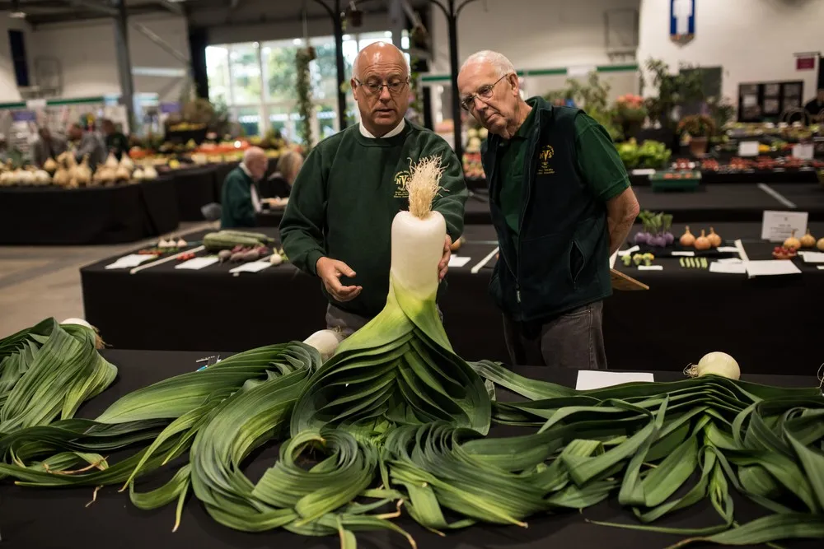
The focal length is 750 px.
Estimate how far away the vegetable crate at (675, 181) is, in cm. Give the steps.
Edges: (650, 180), (701, 180)
Real size ≈ 36.5 cm
Size in pixels = 701 − 650 = 51 px
Depth = focal length × real size ÷ size in pixels = 750 × 36.5 ÷ 51 = 536.8 cm
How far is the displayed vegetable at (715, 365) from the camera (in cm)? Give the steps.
Edges: (684, 369), (740, 373)
Real size ≈ 13.2 cm
Size in pixels = √((740 − 684)² + (373 − 369)²) = 56 px
Depth = focal length × real size ÷ size in pixels = 750 × 13.2 ÷ 56 = 176.8 cm
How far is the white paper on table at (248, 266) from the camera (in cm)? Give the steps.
Edges: (230, 272), (270, 262)
Real size ≈ 21.9 cm
Size in pixels = √((270 − 230)² + (272 − 262)²) = 41 px
Depth = focal length × real size ÷ size in pixels = 750 × 21.9 ÷ 41 = 400.6 cm
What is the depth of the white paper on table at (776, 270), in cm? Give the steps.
Edges: (746, 272), (799, 268)
Real size ≈ 22.4 cm
Size in pixels = √((799 − 746)² + (272 − 268)²) = 53 px
Depth = focal length × real size ÷ size in pixels = 750 × 22.4 ÷ 53 = 317.0 cm
